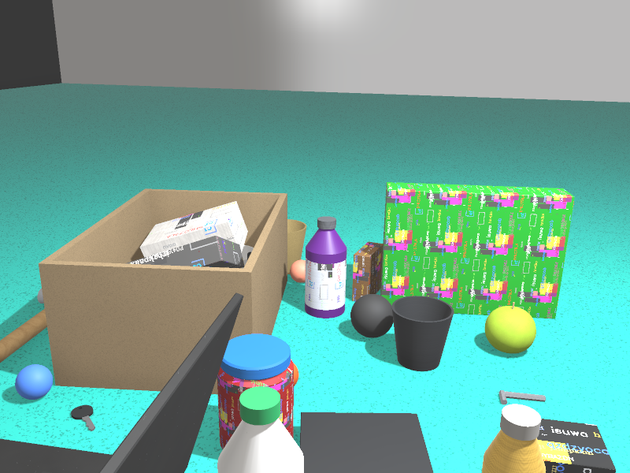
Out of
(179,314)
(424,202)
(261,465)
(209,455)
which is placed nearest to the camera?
(261,465)

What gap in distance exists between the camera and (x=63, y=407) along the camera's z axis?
724 millimetres

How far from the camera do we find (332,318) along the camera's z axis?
967 millimetres

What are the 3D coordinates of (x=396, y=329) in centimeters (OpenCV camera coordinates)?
(11.2, 12.8, 81.6)

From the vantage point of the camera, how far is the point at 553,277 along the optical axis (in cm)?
95.7

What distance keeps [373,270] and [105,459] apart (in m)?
0.547

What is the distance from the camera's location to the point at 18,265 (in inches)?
46.02

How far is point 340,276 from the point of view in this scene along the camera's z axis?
37.58 inches

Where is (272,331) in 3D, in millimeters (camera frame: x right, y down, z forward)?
(-66, 147, 915)

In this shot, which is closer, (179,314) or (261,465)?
(261,465)

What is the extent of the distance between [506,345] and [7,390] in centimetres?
67.3

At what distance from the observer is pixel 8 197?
65.07 inches

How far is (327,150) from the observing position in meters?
2.439

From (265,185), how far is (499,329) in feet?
3.653

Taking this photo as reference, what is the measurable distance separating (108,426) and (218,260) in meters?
0.249

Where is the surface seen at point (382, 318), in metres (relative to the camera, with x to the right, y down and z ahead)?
(0.099, 0.120, 0.873)

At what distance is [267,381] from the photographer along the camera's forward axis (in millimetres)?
604

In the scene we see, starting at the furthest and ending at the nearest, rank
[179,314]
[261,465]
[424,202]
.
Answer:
[424,202] > [179,314] > [261,465]

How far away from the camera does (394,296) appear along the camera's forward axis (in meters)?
0.991

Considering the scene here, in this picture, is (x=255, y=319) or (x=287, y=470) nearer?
(x=287, y=470)

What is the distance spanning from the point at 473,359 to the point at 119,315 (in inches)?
19.36

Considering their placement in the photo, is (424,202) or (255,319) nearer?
(255,319)

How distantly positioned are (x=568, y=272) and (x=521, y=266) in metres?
0.284
